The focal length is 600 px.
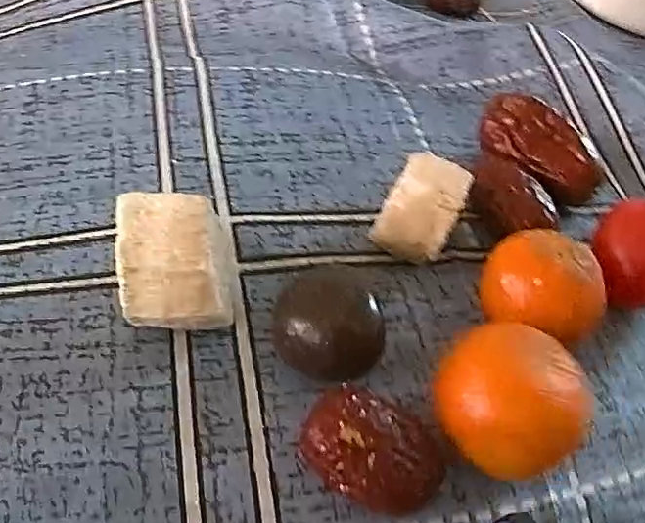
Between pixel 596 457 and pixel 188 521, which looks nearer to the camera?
pixel 188 521

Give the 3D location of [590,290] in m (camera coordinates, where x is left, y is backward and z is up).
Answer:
(-0.064, -0.133, -0.005)

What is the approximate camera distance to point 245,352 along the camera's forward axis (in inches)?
5.38

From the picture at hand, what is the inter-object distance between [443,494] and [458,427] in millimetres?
19

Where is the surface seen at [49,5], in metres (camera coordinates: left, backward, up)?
(0.117, -0.234, 0.120)

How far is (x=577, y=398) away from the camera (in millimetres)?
110

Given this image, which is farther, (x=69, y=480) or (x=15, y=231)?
(x=15, y=231)

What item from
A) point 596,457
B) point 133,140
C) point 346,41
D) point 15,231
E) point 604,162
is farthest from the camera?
point 346,41

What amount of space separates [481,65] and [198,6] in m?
0.119

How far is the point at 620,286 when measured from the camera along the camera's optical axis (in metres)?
0.151

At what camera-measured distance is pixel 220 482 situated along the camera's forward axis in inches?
4.48

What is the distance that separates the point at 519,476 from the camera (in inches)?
4.33

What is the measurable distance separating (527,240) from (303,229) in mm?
60

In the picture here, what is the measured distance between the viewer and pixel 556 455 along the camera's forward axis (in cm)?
10.8

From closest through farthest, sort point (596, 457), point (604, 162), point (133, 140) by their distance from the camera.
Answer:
point (596, 457), point (133, 140), point (604, 162)

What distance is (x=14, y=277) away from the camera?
142 millimetres

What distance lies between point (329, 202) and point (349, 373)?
2.44 inches

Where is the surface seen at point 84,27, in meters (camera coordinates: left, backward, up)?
(0.097, -0.229, 0.103)

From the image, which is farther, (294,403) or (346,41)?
(346,41)

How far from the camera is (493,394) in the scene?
109 millimetres

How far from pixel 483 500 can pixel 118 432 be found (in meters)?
0.080

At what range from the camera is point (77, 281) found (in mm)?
145

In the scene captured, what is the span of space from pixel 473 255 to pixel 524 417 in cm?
6.8
